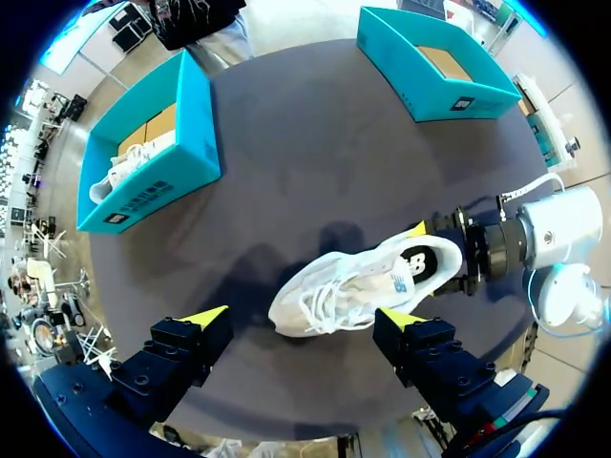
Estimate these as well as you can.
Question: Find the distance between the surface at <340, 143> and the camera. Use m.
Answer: The distance from the camera to the surface at <340, 143> is 0.337 m.

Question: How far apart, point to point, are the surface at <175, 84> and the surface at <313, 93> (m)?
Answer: The actual distance between the surface at <175, 84> and the surface at <313, 93> is close to 0.343 m.

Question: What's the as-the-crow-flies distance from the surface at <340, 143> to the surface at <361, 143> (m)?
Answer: The estimated distance from the surface at <361, 143> to the surface at <340, 143> is 0.039 m.

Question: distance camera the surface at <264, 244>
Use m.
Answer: The depth of the surface at <264, 244> is 0.336 m.

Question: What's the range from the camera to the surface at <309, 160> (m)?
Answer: The camera depth at the surface at <309, 160> is 0.339 m.

